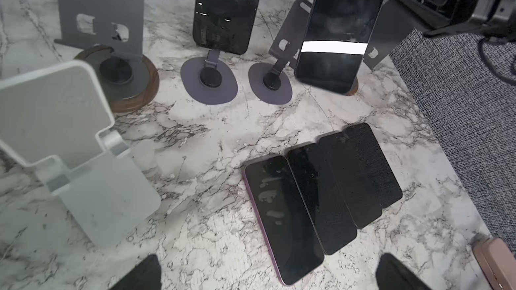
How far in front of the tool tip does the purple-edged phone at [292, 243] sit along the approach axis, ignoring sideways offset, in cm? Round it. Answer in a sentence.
Ignoring sideways offset, the purple-edged phone at [292, 243] is ahead of the fingertips along the gripper's pointing direction by 14 centimeters.
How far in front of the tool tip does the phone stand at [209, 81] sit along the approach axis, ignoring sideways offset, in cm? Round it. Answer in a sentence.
Ignoring sideways offset, the phone stand at [209, 81] is ahead of the fingertips along the gripper's pointing direction by 27 centimeters.
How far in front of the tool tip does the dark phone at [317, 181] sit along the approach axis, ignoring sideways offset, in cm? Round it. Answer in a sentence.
Ignoring sideways offset, the dark phone at [317, 181] is ahead of the fingertips along the gripper's pointing direction by 21 centimeters.
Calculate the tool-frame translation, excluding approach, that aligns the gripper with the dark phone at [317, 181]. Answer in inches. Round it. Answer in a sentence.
In the gripper frame, pointing the fingers straight at the dark phone at [317, 181] calls for a shift of 3 inches to the right and 5 inches down.
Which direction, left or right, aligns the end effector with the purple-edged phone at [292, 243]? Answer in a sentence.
To grasp the purple-edged phone at [292, 243], the jaws have to slide right.
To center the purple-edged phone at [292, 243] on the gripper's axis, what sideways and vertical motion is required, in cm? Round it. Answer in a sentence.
The sideways and vertical offset from the gripper's axis to the purple-edged phone at [292, 243] is 3 centimeters to the right and 15 centimeters down.
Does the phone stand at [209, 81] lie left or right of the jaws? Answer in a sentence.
With respect to the fingers, the phone stand at [209, 81] is located on the left.
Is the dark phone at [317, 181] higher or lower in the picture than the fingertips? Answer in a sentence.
The dark phone at [317, 181] is higher in the picture.
